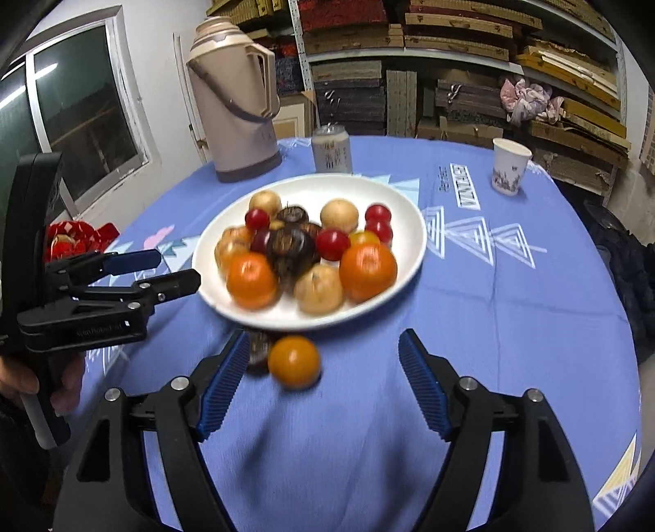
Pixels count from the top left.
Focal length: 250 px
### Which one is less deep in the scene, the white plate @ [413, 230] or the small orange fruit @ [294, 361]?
the small orange fruit

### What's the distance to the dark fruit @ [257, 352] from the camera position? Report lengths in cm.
about 18.3 cm

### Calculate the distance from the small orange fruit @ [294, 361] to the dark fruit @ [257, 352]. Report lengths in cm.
about 3.8 cm

